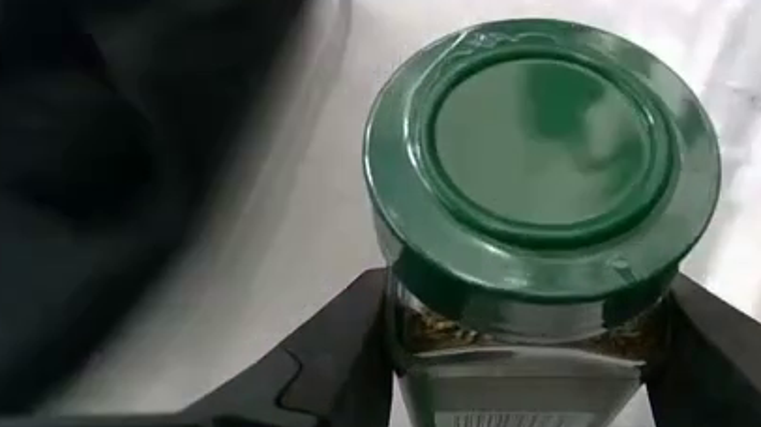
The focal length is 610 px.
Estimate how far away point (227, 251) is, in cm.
25.8
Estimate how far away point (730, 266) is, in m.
0.21
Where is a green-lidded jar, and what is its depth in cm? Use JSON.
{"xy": [540, 145], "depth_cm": 7.2}
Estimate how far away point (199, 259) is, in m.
0.26
